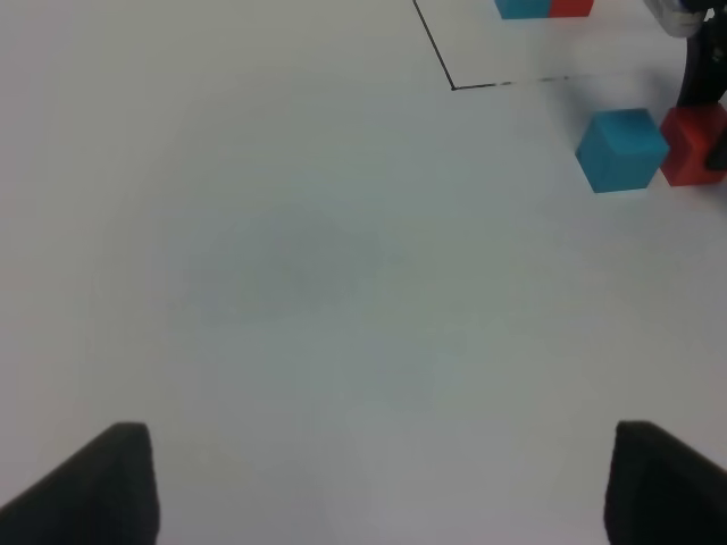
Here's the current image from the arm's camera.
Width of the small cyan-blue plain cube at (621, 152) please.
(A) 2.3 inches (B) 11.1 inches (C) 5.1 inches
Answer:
(A) 2.3 inches
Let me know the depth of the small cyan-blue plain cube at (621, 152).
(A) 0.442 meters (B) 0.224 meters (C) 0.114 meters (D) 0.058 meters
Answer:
(A) 0.442 meters
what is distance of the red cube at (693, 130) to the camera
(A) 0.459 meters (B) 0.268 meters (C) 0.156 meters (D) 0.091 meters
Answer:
(A) 0.459 meters
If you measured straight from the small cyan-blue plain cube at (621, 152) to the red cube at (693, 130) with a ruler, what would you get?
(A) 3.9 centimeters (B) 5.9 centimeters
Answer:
(B) 5.9 centimeters
